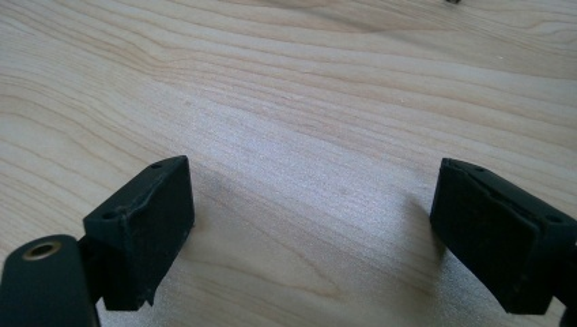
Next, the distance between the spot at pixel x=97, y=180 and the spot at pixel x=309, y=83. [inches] about 3.6 in
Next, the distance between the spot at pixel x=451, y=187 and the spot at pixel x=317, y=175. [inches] about 1.7 in
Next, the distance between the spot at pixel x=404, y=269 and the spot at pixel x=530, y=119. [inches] about 3.4 in
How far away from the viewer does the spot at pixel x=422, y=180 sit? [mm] about 109 mm
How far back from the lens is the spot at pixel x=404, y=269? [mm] about 95 mm
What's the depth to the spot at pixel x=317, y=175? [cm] about 11.0 cm
